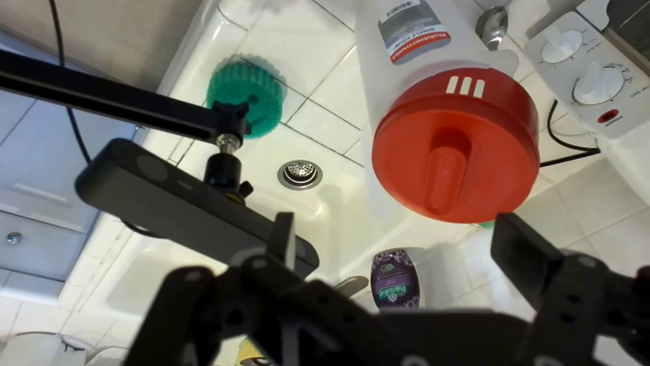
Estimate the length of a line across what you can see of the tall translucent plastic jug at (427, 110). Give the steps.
Real span ≈ 12.3 cm
Opposite edges: (369, 118), (532, 97)
Apparent span = √((532 - 369)² + (118 - 97)²) = 164 px
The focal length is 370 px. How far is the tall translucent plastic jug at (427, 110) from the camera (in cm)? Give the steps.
Distance = focal length · real span / apparent span = 370 · 12.3 / 164 = 27.8 cm
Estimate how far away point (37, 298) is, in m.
0.951
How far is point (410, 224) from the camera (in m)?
0.763
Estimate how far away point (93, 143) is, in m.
1.324
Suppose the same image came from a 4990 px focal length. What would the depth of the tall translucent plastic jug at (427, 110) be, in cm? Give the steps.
Distance = focal length · real span / apparent span = 4990 · 12.3 / 164 = 374.2 cm
